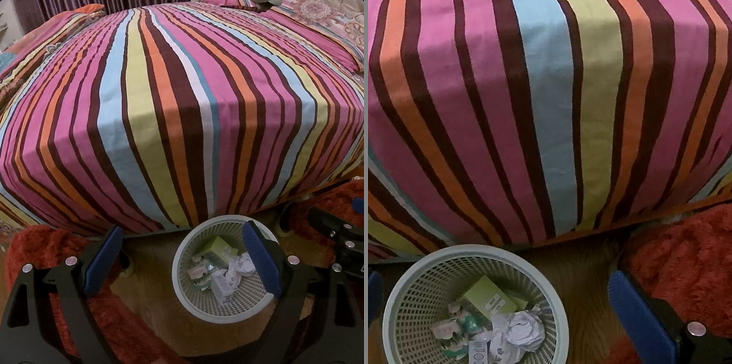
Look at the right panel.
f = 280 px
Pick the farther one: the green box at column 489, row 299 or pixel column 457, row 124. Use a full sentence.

Measured from the camera, the farther of the green box at column 489, row 299 and pixel column 457, row 124 is the green box at column 489, row 299.

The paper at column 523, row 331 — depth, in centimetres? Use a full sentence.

The distance from the camera to the paper at column 523, row 331 is 36.0 cm.

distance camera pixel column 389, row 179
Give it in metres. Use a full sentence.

The estimated depth of pixel column 389, row 179 from the camera is 0.221 m.

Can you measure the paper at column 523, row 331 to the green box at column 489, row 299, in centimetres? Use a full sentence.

Measured in 3D, the distance from the paper at column 523, row 331 to the green box at column 489, row 299 is 8.6 cm.

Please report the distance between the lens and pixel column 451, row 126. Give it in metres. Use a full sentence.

Pixel column 451, row 126 lies at roughly 0.192 m from the camera.

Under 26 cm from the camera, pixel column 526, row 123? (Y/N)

Y

